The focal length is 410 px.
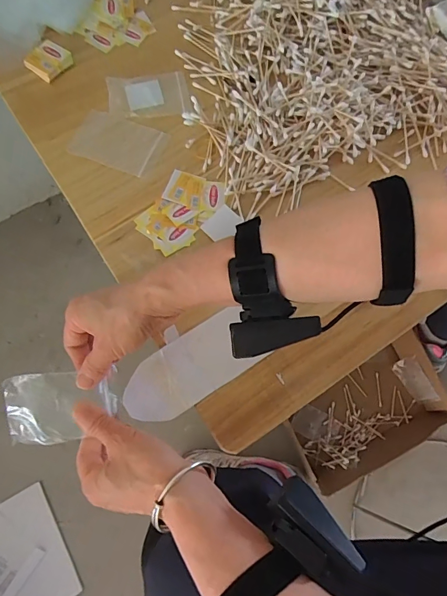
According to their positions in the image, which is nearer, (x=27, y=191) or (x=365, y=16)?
(x=365, y=16)

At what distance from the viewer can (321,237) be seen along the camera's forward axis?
0.276 m

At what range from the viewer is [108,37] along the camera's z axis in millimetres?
535

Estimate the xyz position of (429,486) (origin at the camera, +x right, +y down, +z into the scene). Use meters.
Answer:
(0.405, 0.370, 0.800)

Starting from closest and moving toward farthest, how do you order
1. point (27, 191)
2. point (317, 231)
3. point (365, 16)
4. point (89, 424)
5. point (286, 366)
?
point (317, 231)
point (89, 424)
point (286, 366)
point (365, 16)
point (27, 191)

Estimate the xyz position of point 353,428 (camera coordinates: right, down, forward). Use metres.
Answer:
(0.271, 0.271, 0.846)

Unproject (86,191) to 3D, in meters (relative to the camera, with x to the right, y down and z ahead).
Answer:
(-0.157, -0.122, 0.465)

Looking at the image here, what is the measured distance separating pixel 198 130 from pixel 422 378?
0.670 meters

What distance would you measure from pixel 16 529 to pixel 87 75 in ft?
2.681

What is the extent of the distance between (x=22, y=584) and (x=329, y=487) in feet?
1.957

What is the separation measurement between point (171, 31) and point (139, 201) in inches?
10.06

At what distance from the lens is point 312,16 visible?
496mm

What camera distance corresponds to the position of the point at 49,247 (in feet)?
3.409

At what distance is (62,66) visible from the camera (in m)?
0.512

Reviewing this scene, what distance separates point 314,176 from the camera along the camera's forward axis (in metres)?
0.465

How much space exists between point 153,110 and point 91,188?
12.9cm

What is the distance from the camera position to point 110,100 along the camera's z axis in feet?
1.641

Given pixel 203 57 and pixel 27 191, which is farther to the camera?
pixel 27 191

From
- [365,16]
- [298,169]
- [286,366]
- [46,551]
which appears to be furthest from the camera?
[46,551]

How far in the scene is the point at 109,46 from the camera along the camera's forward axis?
0.533 m

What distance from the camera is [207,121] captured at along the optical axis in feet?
1.585

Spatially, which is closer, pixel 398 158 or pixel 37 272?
pixel 398 158

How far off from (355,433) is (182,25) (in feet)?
2.566
